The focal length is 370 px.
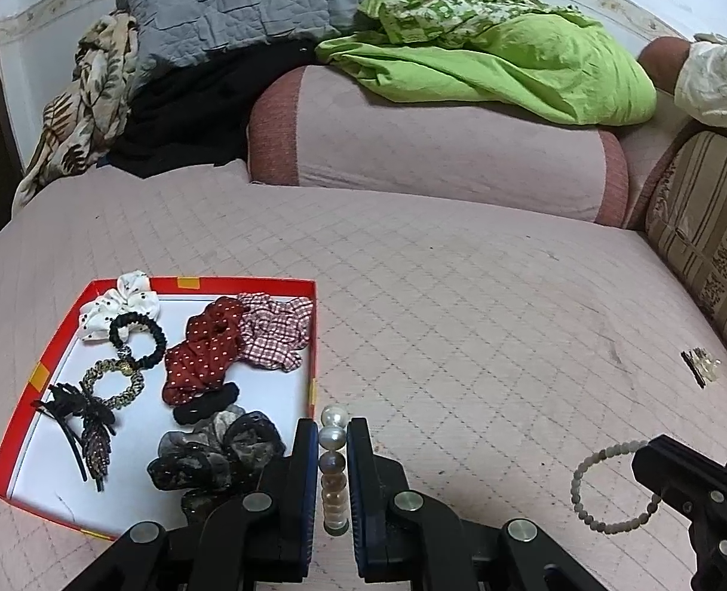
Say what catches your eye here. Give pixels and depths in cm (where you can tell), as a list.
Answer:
- white pearl bracelet (334,434)
- red box (37,380): 23.1 cm

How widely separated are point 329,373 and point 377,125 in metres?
0.467

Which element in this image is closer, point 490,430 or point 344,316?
point 490,430

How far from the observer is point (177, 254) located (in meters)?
0.433

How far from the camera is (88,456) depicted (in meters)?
0.185

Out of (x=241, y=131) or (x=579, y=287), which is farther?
(x=241, y=131)

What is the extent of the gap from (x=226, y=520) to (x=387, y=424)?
23.0cm

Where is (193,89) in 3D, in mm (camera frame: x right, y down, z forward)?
(-327, -426, 599)

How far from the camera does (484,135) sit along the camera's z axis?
60.6 cm

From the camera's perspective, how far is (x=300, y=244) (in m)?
0.470

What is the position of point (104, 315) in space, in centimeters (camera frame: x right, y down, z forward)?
(-24.0, 1.3, 28.1)

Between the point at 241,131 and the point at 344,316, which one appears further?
the point at 241,131

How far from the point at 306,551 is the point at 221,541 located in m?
0.018

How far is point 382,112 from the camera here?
0.592 meters

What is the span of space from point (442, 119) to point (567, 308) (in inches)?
15.35

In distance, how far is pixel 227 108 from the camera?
0.603 metres

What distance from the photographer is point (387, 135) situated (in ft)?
1.983

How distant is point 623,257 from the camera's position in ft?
1.841
